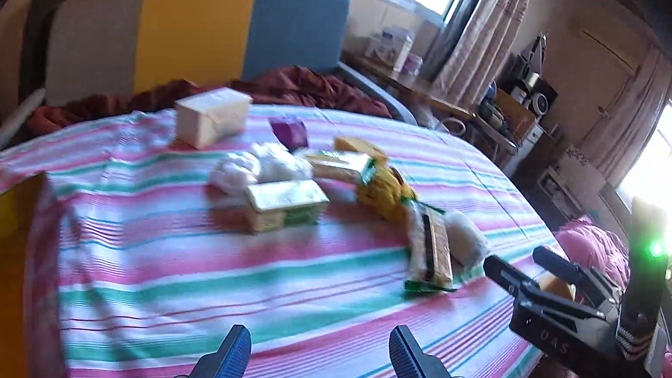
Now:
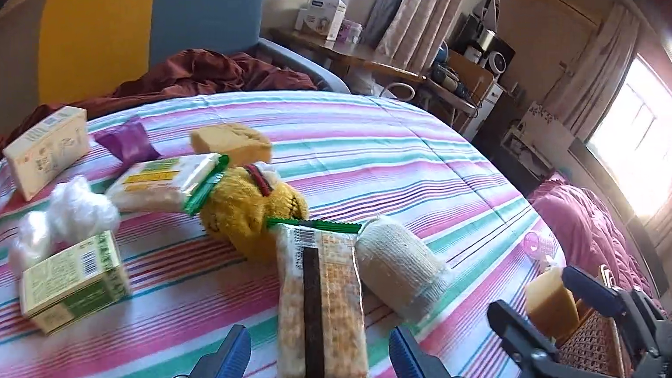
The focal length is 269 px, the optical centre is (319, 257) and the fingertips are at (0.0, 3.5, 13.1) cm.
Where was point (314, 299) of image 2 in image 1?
[428, 238]
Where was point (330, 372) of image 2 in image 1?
[436, 274]
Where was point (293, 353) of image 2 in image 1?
[422, 259]
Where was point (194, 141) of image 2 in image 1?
[337, 143]
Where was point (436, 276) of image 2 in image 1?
[483, 243]
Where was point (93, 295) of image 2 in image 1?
[303, 214]
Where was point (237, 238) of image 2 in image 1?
[386, 204]
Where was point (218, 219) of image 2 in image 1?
[377, 191]
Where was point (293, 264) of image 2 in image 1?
[419, 219]
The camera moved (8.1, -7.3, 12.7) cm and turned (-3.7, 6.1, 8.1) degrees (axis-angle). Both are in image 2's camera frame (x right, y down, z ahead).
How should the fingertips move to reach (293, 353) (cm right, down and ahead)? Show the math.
Same point in image 1: (422, 259)
Lens distortion: small
With the camera's turn undone = (422, 259) rotated by (3.7, -6.1, -8.1) degrees = (389, 230)
Parallax in y = 230 - 353 = -123 px
Pixels from centre = 230 - 257 = -27 px
Depth = (focal length * move down - pixels from centre * move ahead) / parallax = (269 * (-7.3) - (-27) * 12.7) / (-123) = (-1963.7 - (-342.9)) / (-123) = -1620.8 / (-123) = 13.2 cm
Right of the camera ≈ -1.3 cm
Down from the camera ≈ 5.0 cm
Offset = (right, down, depth) - fingertips = (-1.3, 5.0, 13.2) - (0.0, 3.5, 13.1) = (-1.3, 1.5, 0.1) cm
Would the fingertips close on that exact spot? maybe
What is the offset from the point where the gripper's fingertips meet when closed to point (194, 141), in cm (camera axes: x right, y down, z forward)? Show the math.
Same point in image 1: (337, 143)
Lens distortion: too large to triangulate
Depth ≈ 21.1 cm
Right of the camera ≈ -11.4 cm
Down from the camera ≈ -10.6 cm
Offset = (right, down, depth) - fingertips = (-11.4, -10.6, 21.1) - (0.0, 3.5, 13.1) = (-11.4, -14.1, 8.0) cm
Would the fingertips close on that exact spot? no
